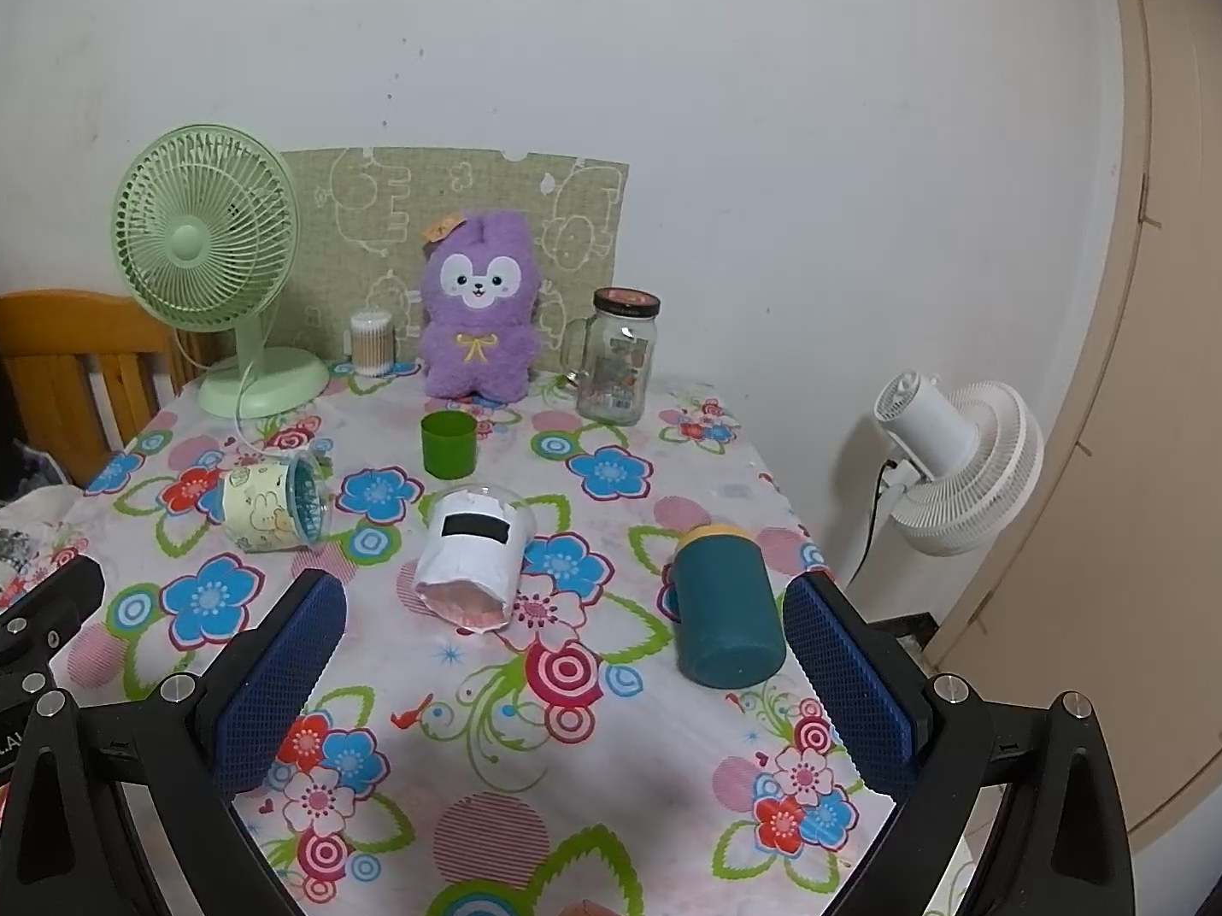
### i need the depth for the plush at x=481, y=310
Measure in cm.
56.7 centimeters

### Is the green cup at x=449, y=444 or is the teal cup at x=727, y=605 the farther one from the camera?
the green cup

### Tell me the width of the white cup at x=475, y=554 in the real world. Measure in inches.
2.5 inches

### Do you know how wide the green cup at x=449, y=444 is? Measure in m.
0.050 meters

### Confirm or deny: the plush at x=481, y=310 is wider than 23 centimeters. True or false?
false

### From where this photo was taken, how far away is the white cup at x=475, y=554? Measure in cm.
30.6 centimeters

